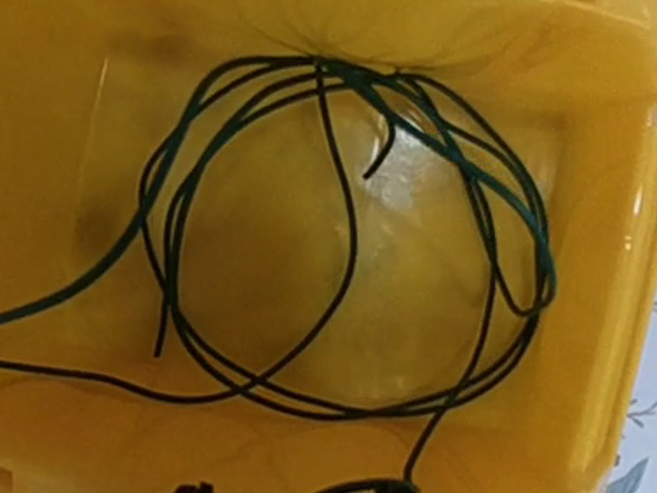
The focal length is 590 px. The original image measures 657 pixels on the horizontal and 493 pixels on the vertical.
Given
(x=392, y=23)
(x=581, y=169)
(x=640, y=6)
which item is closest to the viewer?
(x=640, y=6)

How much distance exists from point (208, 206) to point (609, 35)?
11.7cm

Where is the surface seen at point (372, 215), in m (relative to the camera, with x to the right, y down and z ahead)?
(0.013, -0.009, 0.171)

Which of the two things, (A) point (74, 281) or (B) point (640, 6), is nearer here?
(B) point (640, 6)

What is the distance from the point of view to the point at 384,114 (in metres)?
0.168

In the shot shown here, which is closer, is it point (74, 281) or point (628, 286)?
point (628, 286)

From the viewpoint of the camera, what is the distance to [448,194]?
0.559 ft

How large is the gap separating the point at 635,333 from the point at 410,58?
89mm

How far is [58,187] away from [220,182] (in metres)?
0.047

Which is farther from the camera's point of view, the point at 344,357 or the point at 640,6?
the point at 344,357

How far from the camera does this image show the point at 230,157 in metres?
0.170

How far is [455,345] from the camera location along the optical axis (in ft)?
0.571

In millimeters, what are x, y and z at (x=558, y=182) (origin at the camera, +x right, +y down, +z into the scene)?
(69, -19, 168)

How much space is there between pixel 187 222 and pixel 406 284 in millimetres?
67

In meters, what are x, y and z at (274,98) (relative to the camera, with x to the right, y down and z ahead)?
(-0.016, -0.043, 0.168)

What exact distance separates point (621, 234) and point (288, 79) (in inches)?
3.96

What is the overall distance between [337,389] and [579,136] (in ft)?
0.338

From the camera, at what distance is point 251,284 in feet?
0.567

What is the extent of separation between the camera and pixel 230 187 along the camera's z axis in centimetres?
17.0

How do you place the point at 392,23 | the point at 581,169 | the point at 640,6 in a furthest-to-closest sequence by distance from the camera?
the point at 581,169, the point at 392,23, the point at 640,6

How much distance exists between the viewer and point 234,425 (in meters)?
0.153

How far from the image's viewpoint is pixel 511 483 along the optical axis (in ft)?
0.452

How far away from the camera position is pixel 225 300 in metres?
0.173
